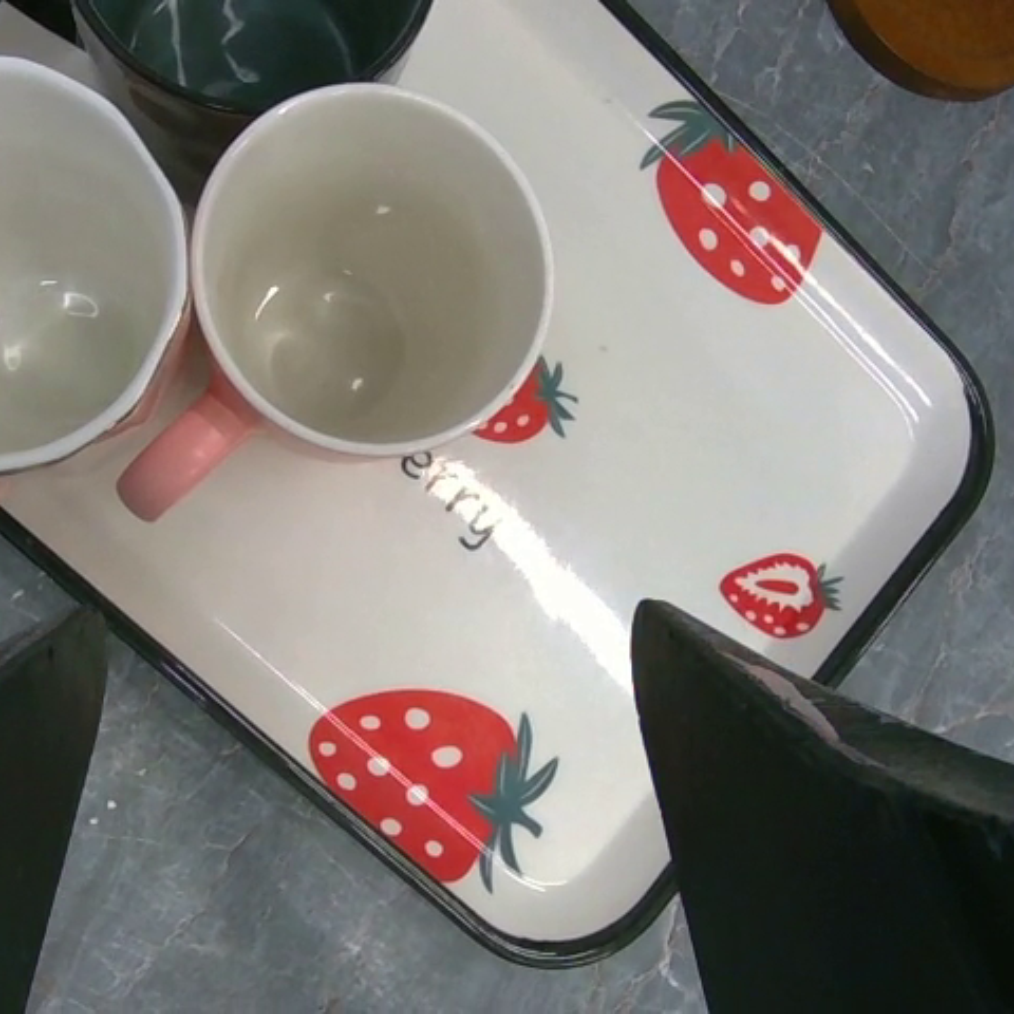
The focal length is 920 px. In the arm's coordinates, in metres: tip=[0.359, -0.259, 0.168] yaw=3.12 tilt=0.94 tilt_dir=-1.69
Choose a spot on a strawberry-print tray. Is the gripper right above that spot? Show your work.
Strawberry-print tray: at (755, 402)
Spot straight below the gripper: (305, 592)
Offset right in the image ≈ 0.162 m
Offset up in the image ≈ 0.067 m
Image right, in the arm's axes = (cos(yaw), sin(yaw)) = (cos(3.12), sin(3.12)) = (-1.000, 0.022)
Image up, in the arm's axes = (-sin(yaw), cos(yaw)) = (-0.022, -1.000)
Move = offset right × image right + offset up × image up = 0.162 × (-1.000, 0.022) + 0.067 × (-0.022, -1.000) = (-0.163, -0.063) m
Target = tip + move = (0.359, -0.259) + (-0.163, -0.063) = (0.196, -0.322) m
Length of the move = √((-0.163)² + (-0.063)²) = 0.175 m
Lined up (within 0.02 m)? 0.175 ≥ 0.02, so no
